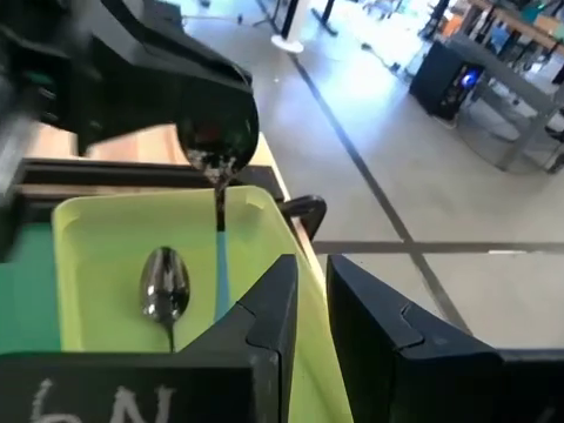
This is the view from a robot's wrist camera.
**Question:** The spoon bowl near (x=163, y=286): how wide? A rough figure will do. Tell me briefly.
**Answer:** Looks like 4 centimetres.

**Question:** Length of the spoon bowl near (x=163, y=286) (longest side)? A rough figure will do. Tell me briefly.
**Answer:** I'd put the spoon bowl near (x=163, y=286) at 7 centimetres.

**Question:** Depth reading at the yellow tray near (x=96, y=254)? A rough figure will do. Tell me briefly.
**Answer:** Its depth is about 35 centimetres.

